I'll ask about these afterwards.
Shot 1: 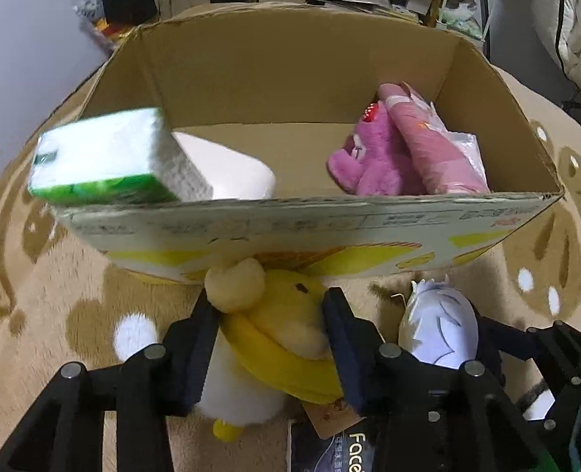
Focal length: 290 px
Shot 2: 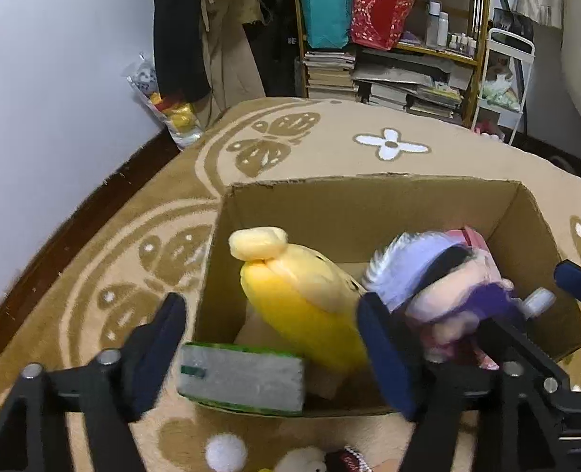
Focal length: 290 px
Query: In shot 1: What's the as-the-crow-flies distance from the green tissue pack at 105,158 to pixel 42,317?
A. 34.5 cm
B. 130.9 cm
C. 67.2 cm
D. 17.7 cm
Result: D
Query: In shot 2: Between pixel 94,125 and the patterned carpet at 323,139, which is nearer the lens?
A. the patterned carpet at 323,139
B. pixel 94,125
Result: A
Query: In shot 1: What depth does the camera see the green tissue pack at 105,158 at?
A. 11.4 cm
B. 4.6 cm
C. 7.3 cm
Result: C
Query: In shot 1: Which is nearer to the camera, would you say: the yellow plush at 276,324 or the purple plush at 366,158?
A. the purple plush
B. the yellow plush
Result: B
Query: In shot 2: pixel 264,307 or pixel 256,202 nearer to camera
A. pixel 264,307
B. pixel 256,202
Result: A
